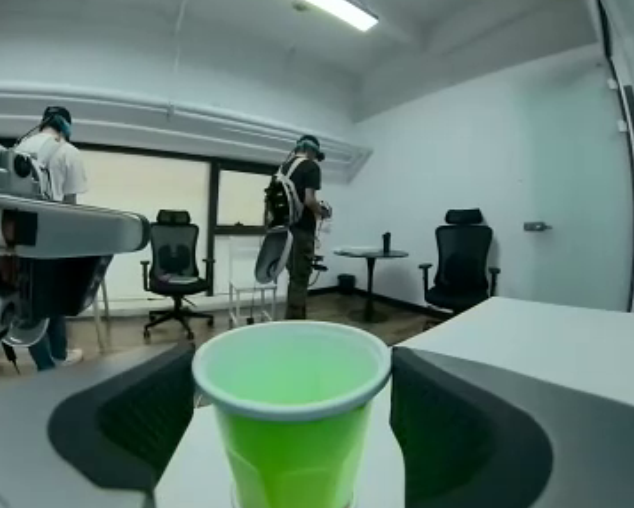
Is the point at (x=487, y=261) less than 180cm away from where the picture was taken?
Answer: Nope
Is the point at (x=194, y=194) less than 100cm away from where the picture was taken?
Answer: Nope
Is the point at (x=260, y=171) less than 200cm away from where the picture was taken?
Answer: Nope
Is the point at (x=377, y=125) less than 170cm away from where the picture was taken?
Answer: Nope
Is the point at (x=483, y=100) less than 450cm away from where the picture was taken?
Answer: Yep
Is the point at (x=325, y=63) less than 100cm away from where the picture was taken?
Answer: Nope
